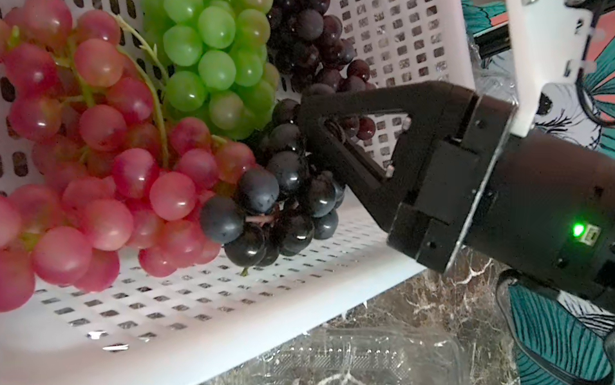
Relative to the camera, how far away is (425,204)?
6.61 inches

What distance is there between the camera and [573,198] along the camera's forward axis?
15.6 cm

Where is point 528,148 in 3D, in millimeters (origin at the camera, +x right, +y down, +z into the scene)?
(85, -16, 166)

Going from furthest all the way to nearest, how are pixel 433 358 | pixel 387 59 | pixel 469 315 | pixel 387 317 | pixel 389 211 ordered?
pixel 469 315 > pixel 433 358 > pixel 387 317 > pixel 387 59 > pixel 389 211

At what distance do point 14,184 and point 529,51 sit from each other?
226 millimetres

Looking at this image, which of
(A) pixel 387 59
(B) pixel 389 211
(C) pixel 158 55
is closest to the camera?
(B) pixel 389 211

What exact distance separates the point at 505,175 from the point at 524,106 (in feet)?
0.09

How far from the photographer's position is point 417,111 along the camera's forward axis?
0.18 metres

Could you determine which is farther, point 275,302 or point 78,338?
point 275,302

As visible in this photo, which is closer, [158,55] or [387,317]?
[158,55]

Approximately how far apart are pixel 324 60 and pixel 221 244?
179 mm

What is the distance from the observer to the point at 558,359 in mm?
654

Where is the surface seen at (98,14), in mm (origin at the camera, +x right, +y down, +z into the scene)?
(-92, -73, 195)

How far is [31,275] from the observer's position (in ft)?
0.47

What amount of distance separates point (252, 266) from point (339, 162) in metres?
0.06

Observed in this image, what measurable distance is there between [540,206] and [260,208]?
0.358 feet

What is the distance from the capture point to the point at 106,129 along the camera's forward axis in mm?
182

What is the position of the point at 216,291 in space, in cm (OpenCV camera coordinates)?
(-3.7, 3.8, 17.5)

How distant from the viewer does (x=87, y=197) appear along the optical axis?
163 millimetres

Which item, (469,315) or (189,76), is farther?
(469,315)

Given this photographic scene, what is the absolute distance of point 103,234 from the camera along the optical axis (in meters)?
0.15

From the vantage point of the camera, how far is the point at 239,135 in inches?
9.04

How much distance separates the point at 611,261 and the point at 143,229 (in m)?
0.18
